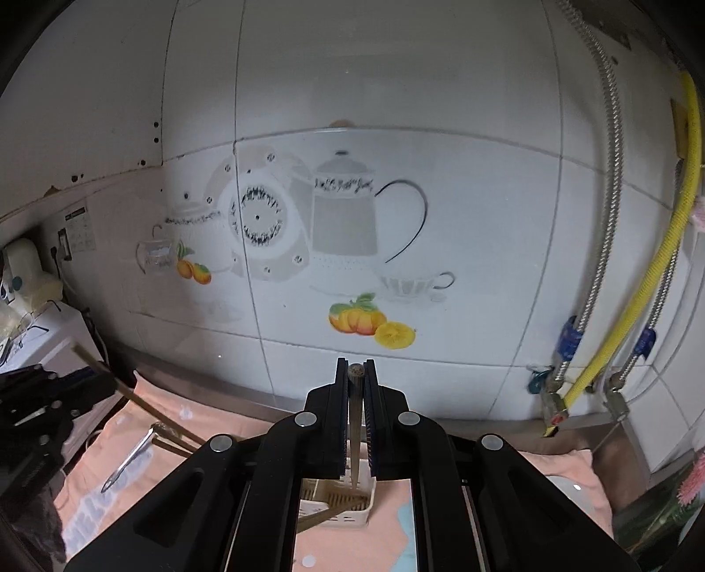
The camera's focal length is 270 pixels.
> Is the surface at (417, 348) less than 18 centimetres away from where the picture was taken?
no
